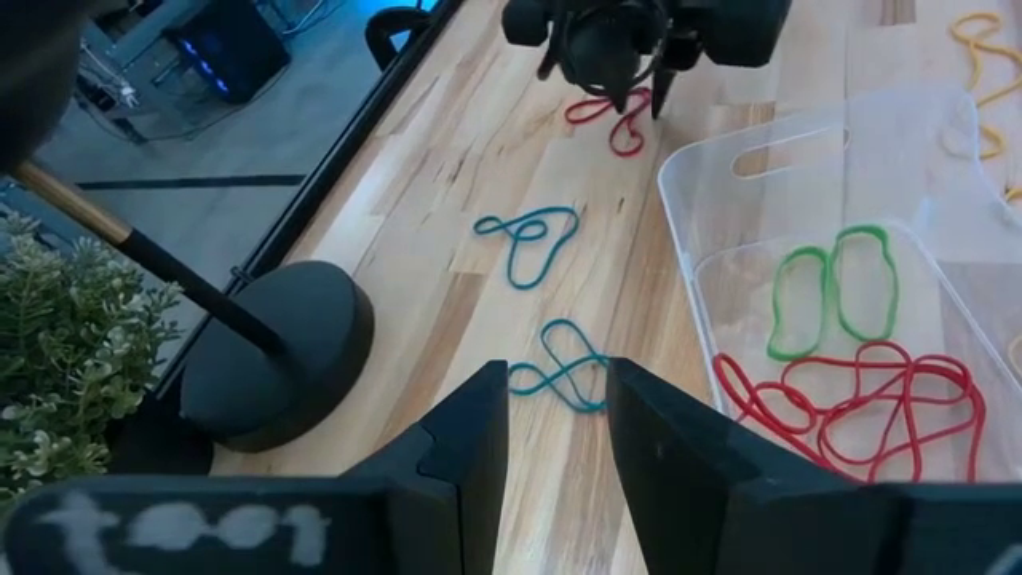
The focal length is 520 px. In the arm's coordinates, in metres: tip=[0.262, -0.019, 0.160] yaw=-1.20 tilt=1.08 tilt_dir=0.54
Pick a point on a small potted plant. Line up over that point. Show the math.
Small potted plant: pixel (87, 329)
Where the gripper would land: (650, 567)
Gap right in the picture ≈ -0.258 m
Gap up in the picture ≈ 0.100 m
Picture right, in the arm's axes = (cos(yaw), sin(yaw)) = (cos(-1.20), sin(-1.20)) = (0.362, -0.932)
Picture up, in the arm's axes = (-sin(yaw), cos(yaw)) = (0.932, 0.362)
Move = gap right × picture right + gap up × picture up = -0.258 × (0.362, -0.932) + 0.100 × (0.932, 0.362) = (0.000, 0.277) m
Target = tip + move = (0.262, -0.019) + (0.000, 0.277) = (0.262, 0.258) m
Length of the move = √(0.000² + 0.277²) = 0.277 m
Already lined up (within 0.02 m)? 0.277 ≥ 0.02, so no
